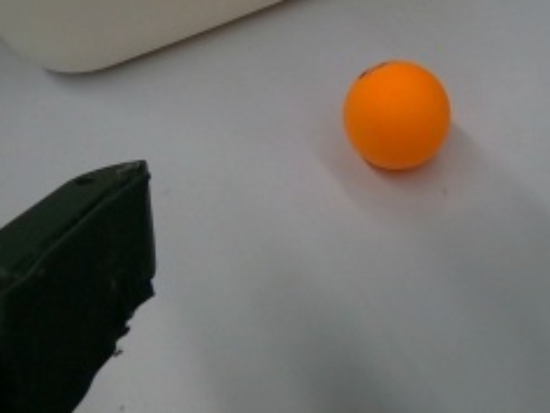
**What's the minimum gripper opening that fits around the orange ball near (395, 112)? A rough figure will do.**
4 cm.

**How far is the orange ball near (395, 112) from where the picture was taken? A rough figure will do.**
17 cm.

